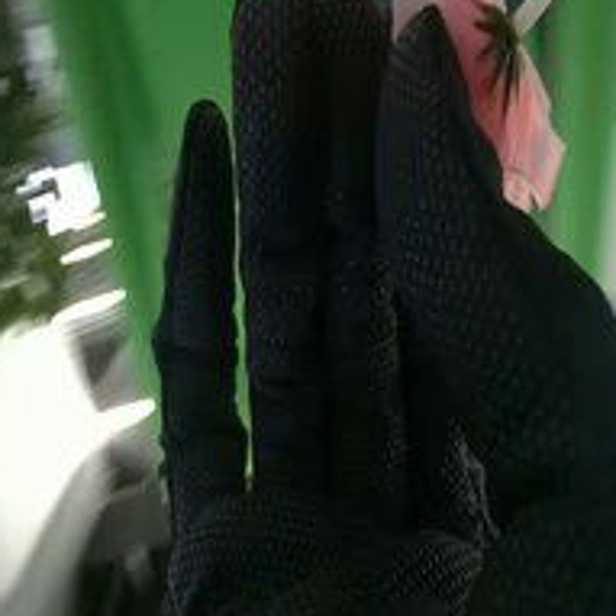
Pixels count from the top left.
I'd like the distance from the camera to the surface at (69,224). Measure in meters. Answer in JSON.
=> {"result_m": 2.63}
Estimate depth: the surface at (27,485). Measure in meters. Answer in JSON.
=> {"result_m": 2.63}
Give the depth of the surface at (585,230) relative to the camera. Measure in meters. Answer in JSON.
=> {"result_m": 1.38}
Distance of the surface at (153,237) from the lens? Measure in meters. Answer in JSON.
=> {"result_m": 1.35}
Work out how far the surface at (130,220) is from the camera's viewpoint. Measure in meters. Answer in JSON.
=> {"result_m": 1.33}
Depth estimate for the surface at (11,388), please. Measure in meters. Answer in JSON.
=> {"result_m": 2.58}
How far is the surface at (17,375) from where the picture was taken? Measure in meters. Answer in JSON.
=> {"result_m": 2.63}
